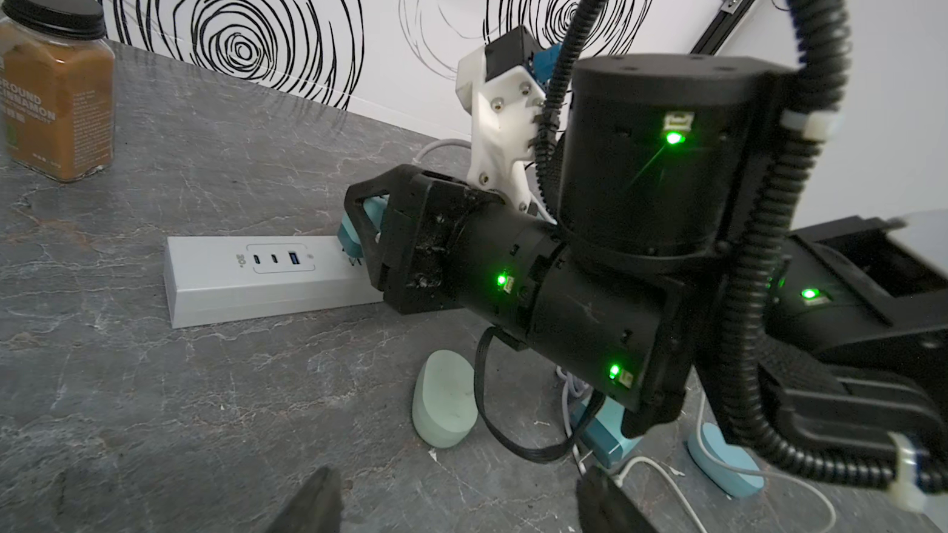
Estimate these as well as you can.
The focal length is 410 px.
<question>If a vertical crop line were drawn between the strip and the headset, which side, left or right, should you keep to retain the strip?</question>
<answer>Left.</answer>
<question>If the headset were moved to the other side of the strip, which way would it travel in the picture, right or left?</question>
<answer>Left.</answer>
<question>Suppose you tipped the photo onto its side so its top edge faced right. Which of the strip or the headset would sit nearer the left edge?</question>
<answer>The headset.</answer>
